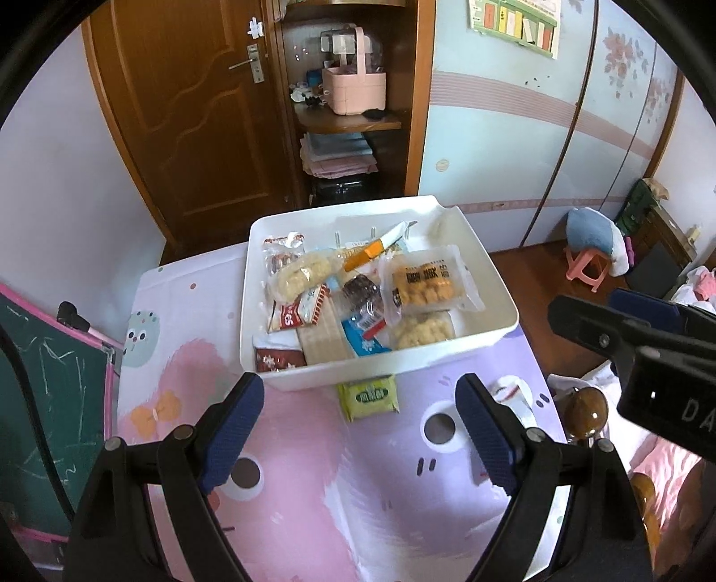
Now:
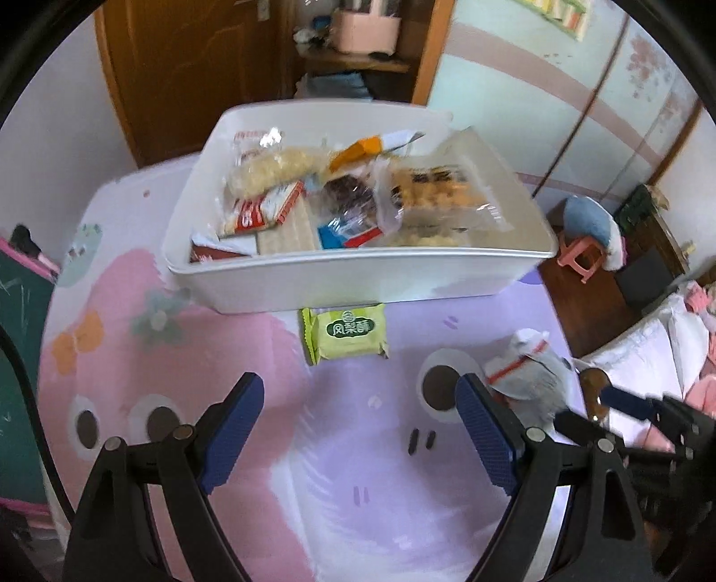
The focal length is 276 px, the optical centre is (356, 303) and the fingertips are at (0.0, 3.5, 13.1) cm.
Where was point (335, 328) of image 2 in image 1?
[361, 396]
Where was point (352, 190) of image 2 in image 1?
[364, 289]
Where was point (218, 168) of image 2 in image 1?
[257, 274]
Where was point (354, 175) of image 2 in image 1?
[364, 273]
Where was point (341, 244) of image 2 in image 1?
[360, 336]
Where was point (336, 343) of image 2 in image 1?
[363, 406]
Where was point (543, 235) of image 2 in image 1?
[510, 309]
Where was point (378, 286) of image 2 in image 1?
[388, 367]
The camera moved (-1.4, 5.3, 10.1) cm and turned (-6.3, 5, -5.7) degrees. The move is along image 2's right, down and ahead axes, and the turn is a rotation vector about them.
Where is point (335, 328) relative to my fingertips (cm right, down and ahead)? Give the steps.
In image 1: (361, 396)
Lens distortion: too large to triangulate
Estimated depth ~ 21.4 cm
Right of the camera = (x - centre x) * depth / focal length = (335 - 356) * 21.4 / 276 = -1.6 cm
Down from the camera = (y - centre y) * depth / focal length = (328 - 303) * 21.4 / 276 = 1.9 cm
Offset = (right, down, depth) - fingertips = (-1.6, 1.9, 21.4) - (0.0, 3.5, 13.1) = (-1.6, -1.6, 8.3) cm
Between the fingers? no
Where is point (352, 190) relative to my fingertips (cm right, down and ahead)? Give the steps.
In image 1: (364, 289)
Lens distortion: too large to triangulate
Estimated depth ~ 25.6 cm
Right of the camera ~ -0.4 cm
Down from the camera ~ -11.2 cm
Offset = (right, down, depth) - fingertips = (-0.4, -11.2, 25.6) - (0.0, 3.5, 13.1) = (-0.4, -14.7, 12.5) cm
Between the fingers? no
